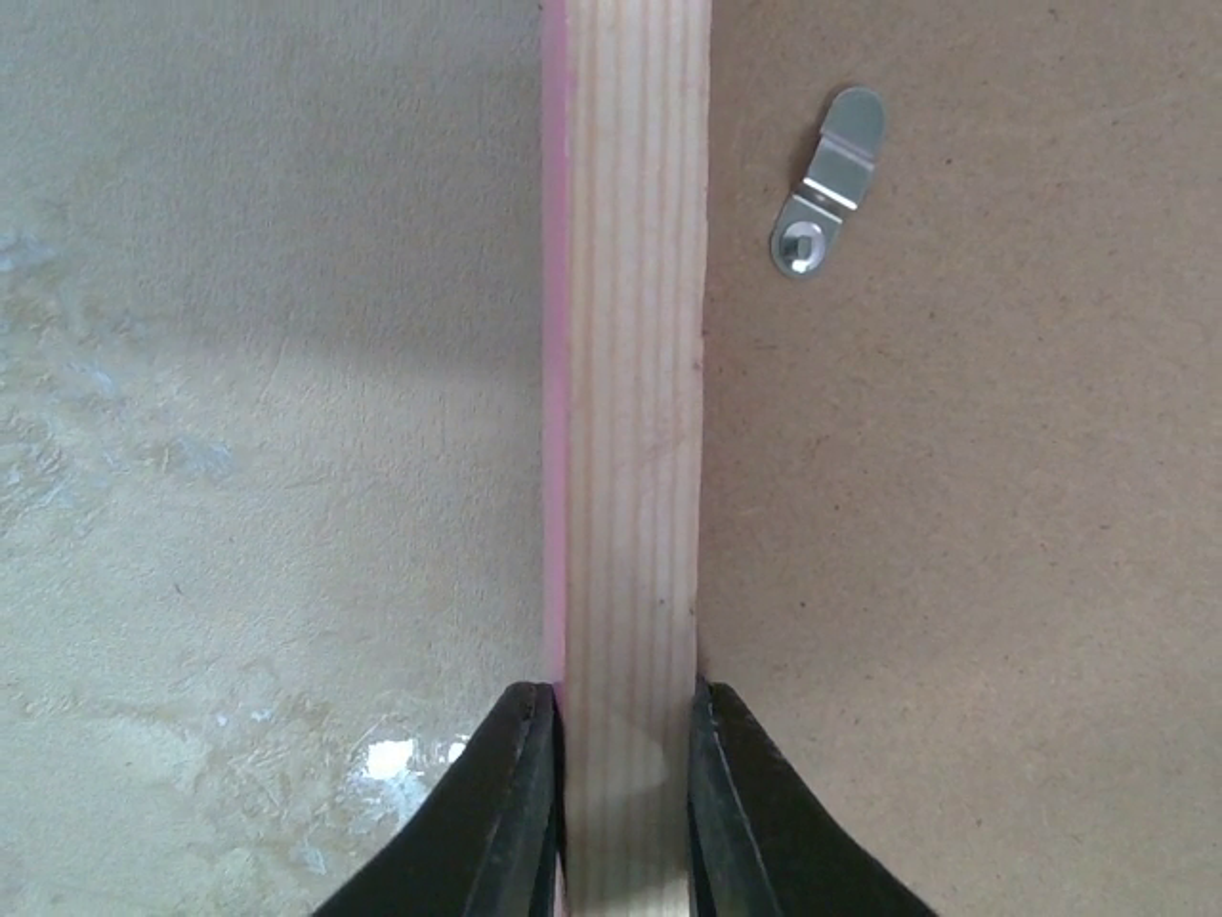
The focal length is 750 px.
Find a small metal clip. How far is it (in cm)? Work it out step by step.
Location: (833, 190)
Endpoints: (789, 276), (873, 95)
Span in pixels = √((873 - 789)² + (276 - 95)²) = 200 px
Actual span ≈ 4.2 cm
Depth = focal length · actual span / span in pixels = 750 · 4.2 / 200 = 15.8 cm
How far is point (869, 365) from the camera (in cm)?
16.6
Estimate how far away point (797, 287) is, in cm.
16.3
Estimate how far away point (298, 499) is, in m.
0.170
